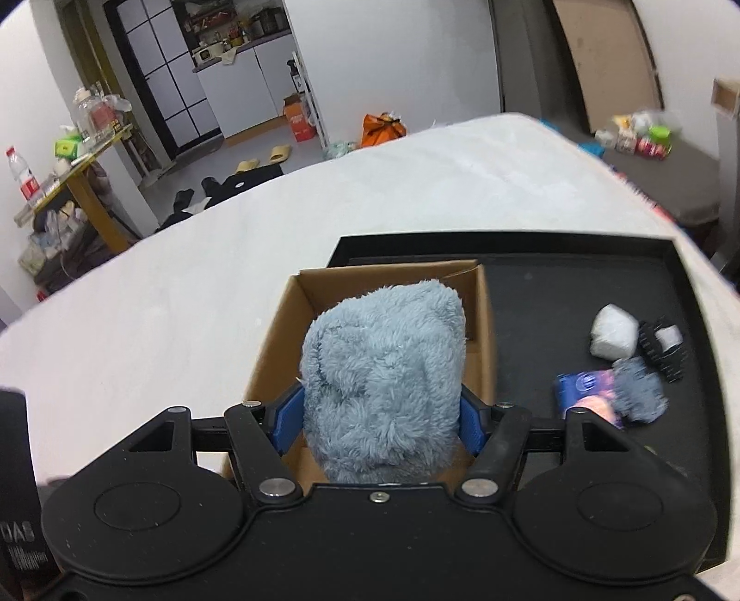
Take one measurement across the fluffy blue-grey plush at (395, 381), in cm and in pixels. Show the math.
Physical size ≈ 5.6 cm
Edges: (302, 384), (462, 380)
Size in pixels = √((462 − 302)² + (384 − 380)²) = 160 px
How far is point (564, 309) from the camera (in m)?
0.302
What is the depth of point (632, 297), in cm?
28.6
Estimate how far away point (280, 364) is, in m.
0.232
